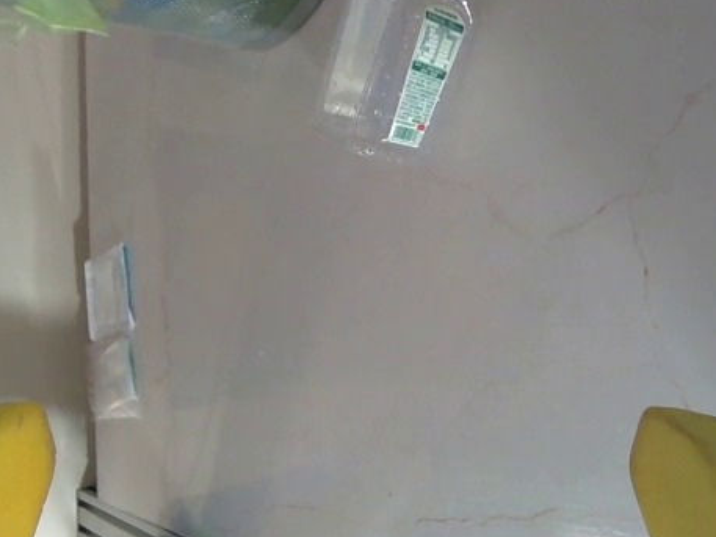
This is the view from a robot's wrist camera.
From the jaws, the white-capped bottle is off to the right as seen in the photo.
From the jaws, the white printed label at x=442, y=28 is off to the right as seen in the photo.
